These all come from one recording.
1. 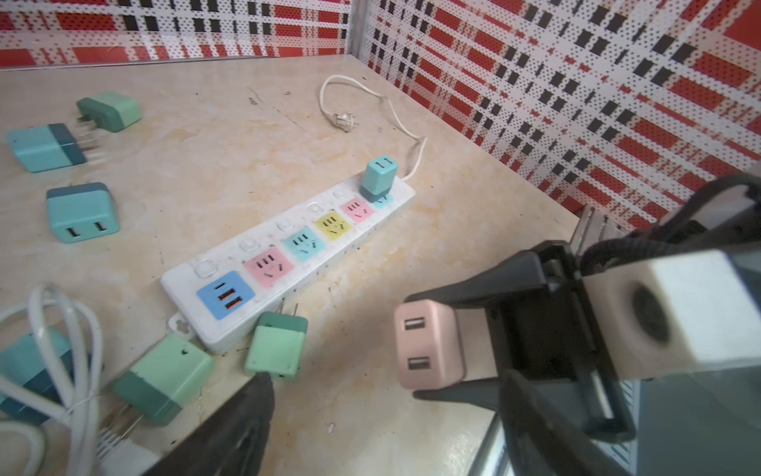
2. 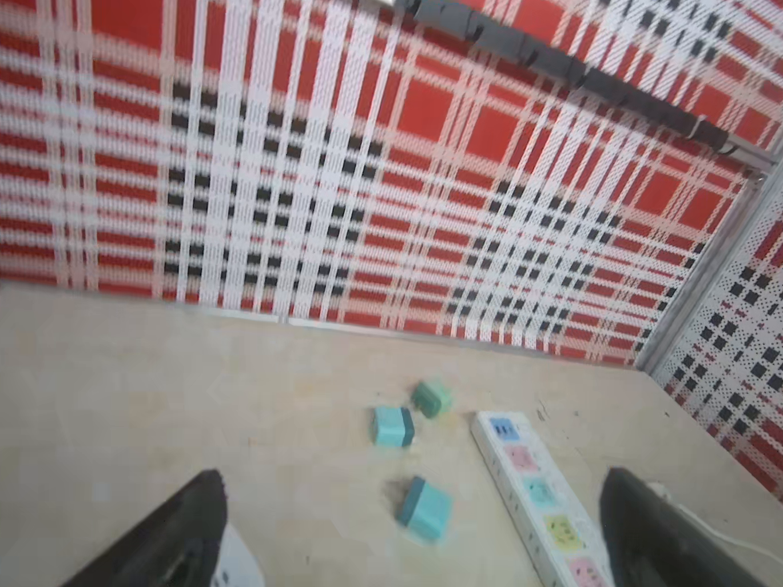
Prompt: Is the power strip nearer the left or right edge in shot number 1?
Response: left

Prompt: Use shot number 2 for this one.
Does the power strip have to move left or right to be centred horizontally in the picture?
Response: left

